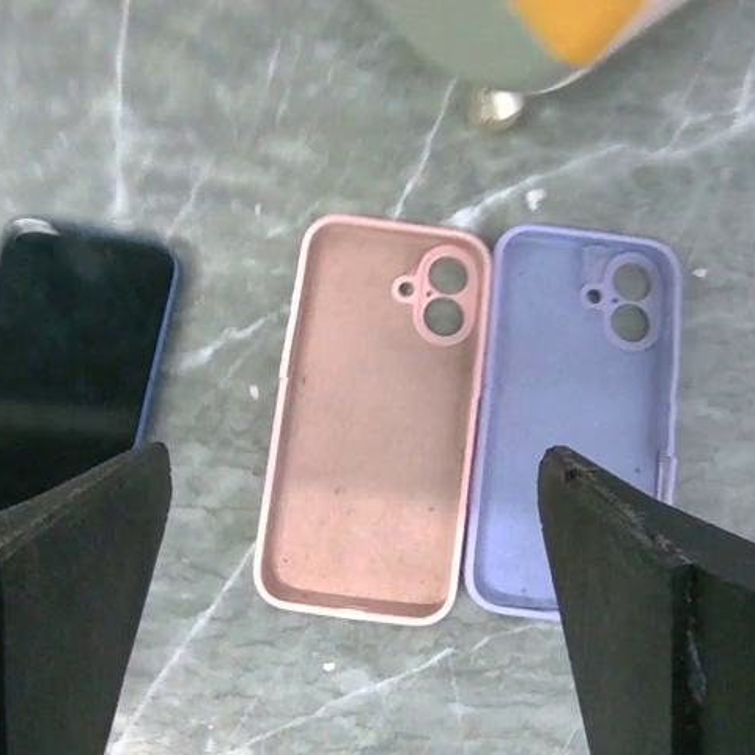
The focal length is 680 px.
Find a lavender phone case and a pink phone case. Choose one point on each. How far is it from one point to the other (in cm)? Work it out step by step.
Lavender phone case: pixel (578, 381), depth ≈ 27.3 cm
Pink phone case: pixel (360, 534), depth ≈ 26.0 cm
Difference in the image plane ≈ 10.4 cm
Depth difference = 27.3 - 26.0 = 1.3 cm
Straight-line distance = √(difference in the image plane² + depth difference²) = √(10.4² + 1.3²) = 10.5 cm
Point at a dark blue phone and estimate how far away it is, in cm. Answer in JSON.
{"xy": [82, 290], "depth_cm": 26.3}
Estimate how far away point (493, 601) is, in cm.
25.9
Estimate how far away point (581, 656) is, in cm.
11.8
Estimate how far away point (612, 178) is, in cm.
29.0
